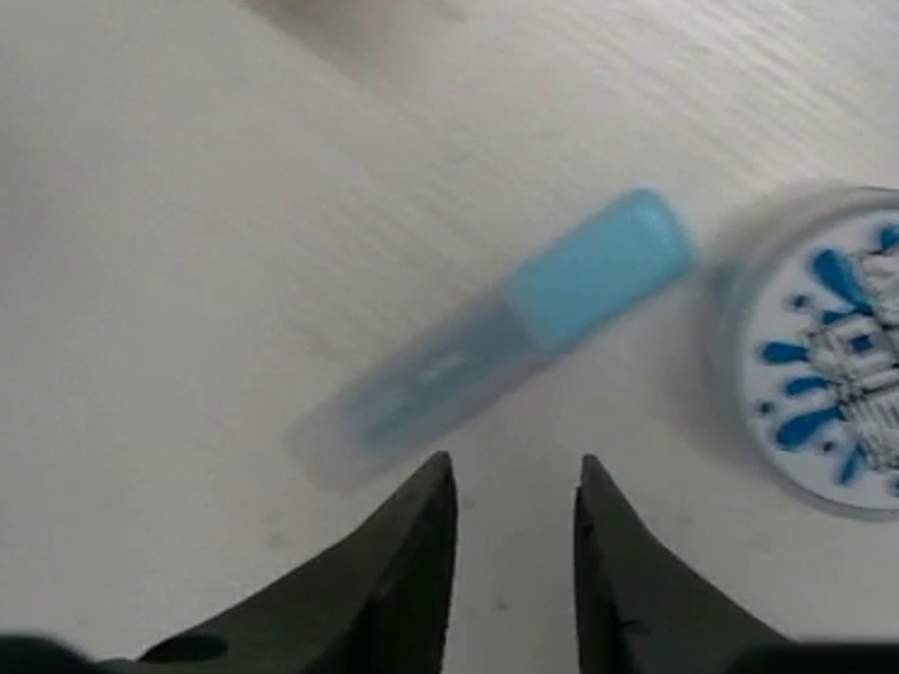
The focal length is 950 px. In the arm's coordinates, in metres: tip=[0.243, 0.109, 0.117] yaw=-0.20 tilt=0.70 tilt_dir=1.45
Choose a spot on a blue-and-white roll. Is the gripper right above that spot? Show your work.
Blue-and-white roll: pixel (885, 345)
Where the gripper would land: (554, 363)
Gap right in the image ~ 0.066 m
Gap up in the image ~ 0.014 m
Image right, in the arm's axes = (cos(yaw), sin(yaw)) = (cos(-0.20), sin(-0.20)) = (0.980, -0.199)
Image up, in the arm's axes = (-sin(yaw), cos(yaw)) = (0.199, 0.980)
Move = gap right * image right + gap up * image up = 0.066 * (0.980, -0.199) + 0.014 * (0.199, 0.980) = (0.067, 0.001) m
Goal = tip + move = (0.243, 0.109) + (0.067, 0.001) = (0.310, 0.110) m
Distance to move = sqrt(0.067**2 + 0.001**2) = 0.067 m
Lined up (within 0.02 m)? 0.067 >= 0.02, so no
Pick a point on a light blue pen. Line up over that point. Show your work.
Light blue pen: pixel (505, 335)
Where the gripper would land: (554, 363)
Gap right in the image ~ -0.013 m
Gap up in the image ~ 0.007 m
Image right, in the arm's axes = (cos(yaw), sin(yaw)) = (cos(-0.20), sin(-0.20)) = (0.980, -0.199)
Image up, in the arm's axes = (-sin(yaw), cos(yaw)) = (0.199, 0.980)
Move = gap right * image right + gap up * image up = -0.013 * (0.980, -0.199) + 0.007 * (0.199, 0.980) = (-0.011, 0.009) m
Goal = tip + move = (0.243, 0.109) + (-0.011, 0.009) = (0.232, 0.118) m
Distance to move = sqrt((-0.011)**2 + 0.009**2) = 0.014 m
Lined up to begin with (within 0.02 m)? 0.014 < 0.02, so yes
